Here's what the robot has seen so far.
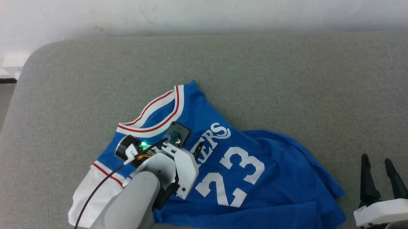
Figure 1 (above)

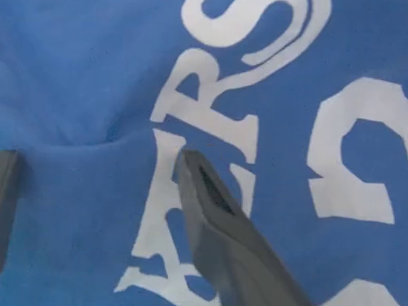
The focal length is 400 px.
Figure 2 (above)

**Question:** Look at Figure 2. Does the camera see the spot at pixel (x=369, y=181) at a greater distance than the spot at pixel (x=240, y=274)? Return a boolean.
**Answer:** true

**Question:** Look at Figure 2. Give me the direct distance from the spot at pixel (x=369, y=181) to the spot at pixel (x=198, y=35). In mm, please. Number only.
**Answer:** 70

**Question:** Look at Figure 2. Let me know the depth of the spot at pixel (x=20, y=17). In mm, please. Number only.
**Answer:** 135

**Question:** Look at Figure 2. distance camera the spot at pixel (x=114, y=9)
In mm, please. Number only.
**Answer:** 132

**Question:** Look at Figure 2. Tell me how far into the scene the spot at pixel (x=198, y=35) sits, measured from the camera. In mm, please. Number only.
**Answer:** 122

